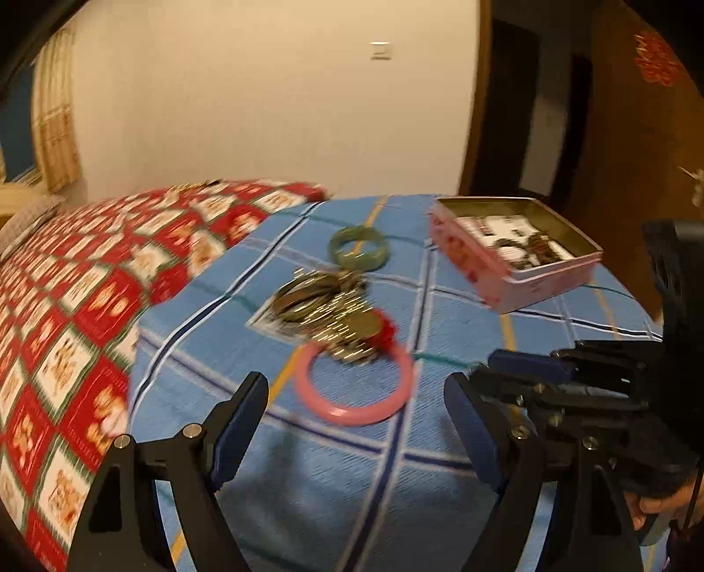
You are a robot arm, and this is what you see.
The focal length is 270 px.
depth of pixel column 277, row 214 Its depth is about 12.6 inches.
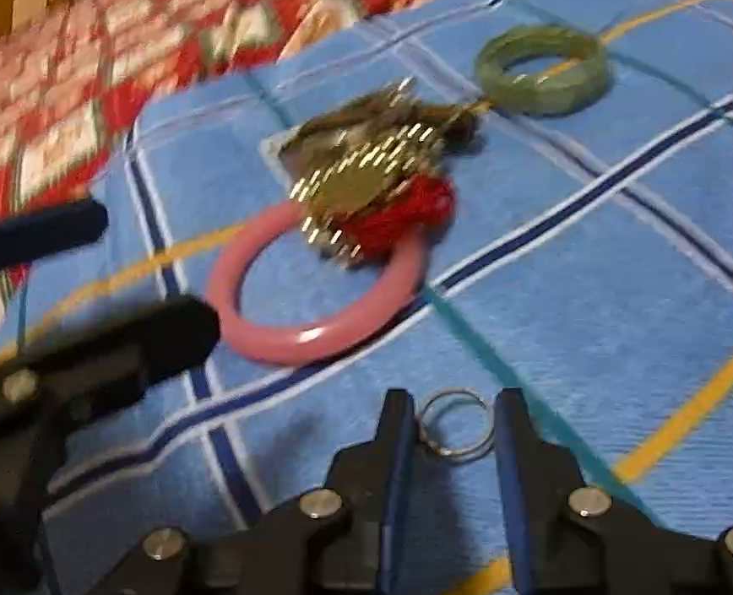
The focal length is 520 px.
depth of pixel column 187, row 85 Its depth is about 12.8 inches.
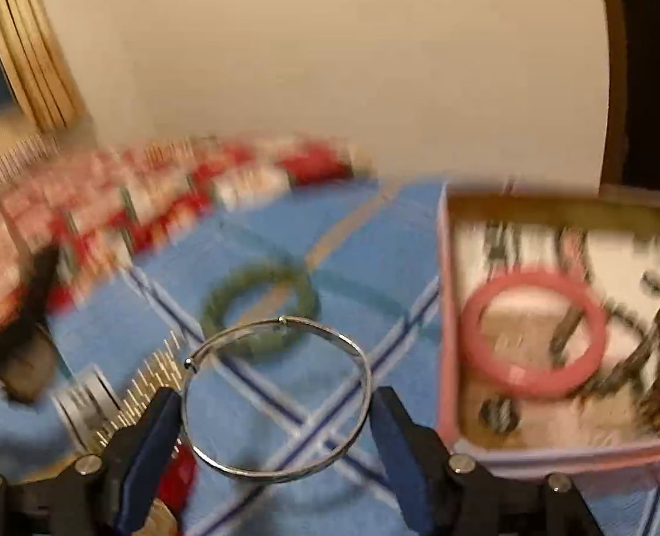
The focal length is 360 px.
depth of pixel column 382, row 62 Its depth is about 43.5 inches.
